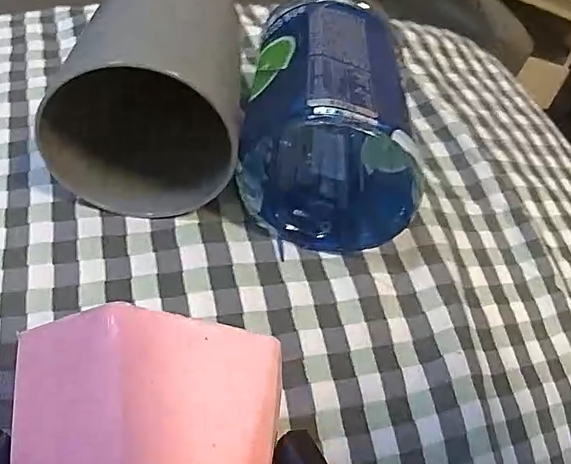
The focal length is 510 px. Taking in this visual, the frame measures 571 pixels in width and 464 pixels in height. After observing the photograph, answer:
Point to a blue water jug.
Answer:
[329, 129]

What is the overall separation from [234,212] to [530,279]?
14.9 cm

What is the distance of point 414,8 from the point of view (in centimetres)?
86.6

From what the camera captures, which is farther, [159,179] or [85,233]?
[159,179]

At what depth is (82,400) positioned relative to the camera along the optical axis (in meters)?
0.082

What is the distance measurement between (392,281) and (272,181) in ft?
0.212

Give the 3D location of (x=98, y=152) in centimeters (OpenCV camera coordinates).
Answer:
(-7.4, -3.4, 19.7)

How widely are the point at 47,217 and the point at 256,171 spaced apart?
0.082 m

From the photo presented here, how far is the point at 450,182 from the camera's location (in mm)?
263

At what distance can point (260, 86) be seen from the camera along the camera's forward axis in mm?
195

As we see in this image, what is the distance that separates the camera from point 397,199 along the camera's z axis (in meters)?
0.179

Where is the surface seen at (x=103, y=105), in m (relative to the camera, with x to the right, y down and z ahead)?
(-0.074, -0.055, 0.204)

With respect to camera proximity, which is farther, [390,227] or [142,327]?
[390,227]

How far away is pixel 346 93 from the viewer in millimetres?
166

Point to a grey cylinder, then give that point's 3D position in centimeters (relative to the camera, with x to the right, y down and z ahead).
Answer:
(142, 125), at (-6.1, -4.8, 21.7)

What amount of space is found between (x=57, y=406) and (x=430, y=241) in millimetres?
176

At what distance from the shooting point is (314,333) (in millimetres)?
180

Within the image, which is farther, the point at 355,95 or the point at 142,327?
the point at 355,95

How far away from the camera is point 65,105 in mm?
173
